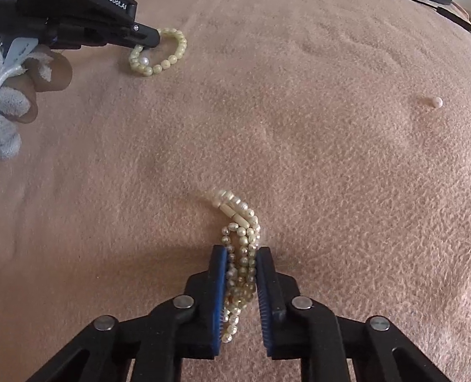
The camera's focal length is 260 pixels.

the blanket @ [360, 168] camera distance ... 13cm.
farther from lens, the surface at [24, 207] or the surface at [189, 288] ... The surface at [24, 207].
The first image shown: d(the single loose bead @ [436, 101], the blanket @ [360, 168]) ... 10cm.
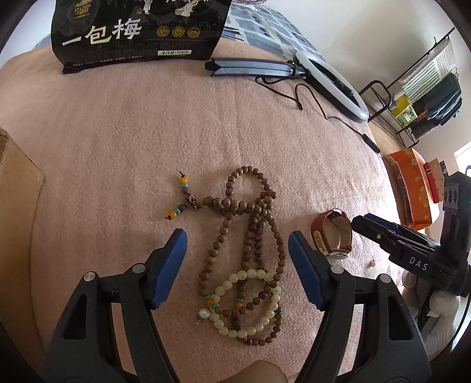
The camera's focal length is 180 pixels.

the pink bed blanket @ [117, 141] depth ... 13cm.
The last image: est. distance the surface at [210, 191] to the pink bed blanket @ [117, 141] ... 10cm.
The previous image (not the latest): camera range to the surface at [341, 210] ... 13cm.
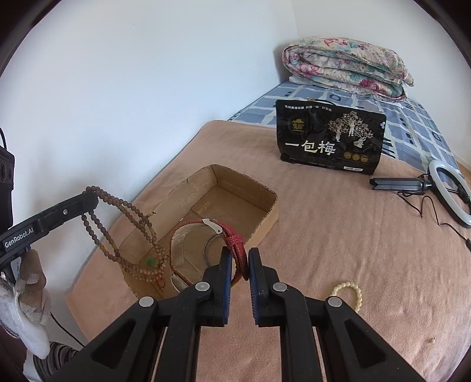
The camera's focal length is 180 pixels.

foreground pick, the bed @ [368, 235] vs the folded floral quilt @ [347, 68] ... The bed.
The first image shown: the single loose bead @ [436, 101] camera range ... 15cm.
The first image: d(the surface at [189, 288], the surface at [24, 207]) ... 16cm.
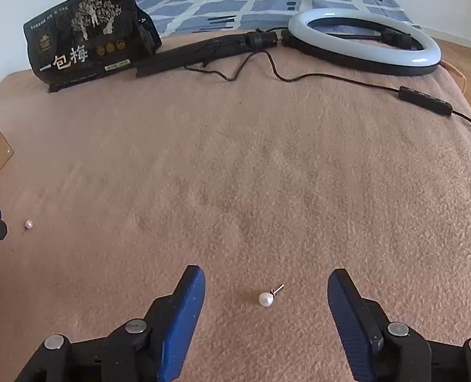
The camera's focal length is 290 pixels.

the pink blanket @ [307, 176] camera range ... 23cm.
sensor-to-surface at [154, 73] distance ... 38cm.
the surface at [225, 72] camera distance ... 35cm.
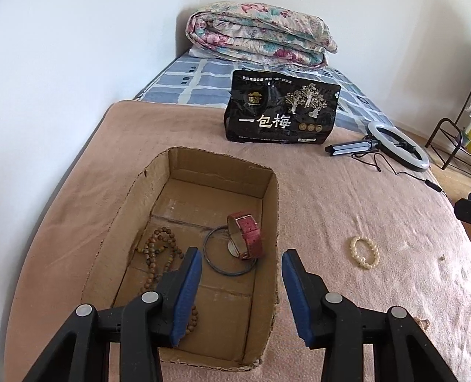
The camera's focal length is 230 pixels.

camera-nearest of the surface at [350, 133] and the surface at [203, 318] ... The surface at [203, 318].
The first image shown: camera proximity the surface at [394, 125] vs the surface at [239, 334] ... The surface at [239, 334].
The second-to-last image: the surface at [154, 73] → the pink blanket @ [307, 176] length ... 28cm.
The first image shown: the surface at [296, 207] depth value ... 13cm.
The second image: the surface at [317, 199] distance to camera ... 20cm.
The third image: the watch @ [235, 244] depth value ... 11cm.
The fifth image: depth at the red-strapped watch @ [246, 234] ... 24cm.
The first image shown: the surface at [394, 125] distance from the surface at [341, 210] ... 8cm.
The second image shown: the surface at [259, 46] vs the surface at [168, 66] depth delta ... 15cm.
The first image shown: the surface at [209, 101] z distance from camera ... 16cm.
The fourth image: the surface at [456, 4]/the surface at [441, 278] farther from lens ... The surface at [456, 4].
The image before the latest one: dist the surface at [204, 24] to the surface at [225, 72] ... 27cm.
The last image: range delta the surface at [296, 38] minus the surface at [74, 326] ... 84cm.
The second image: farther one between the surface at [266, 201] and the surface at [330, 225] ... The surface at [330, 225].
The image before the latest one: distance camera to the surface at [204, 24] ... 54cm.
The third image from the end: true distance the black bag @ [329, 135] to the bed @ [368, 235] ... 21cm.
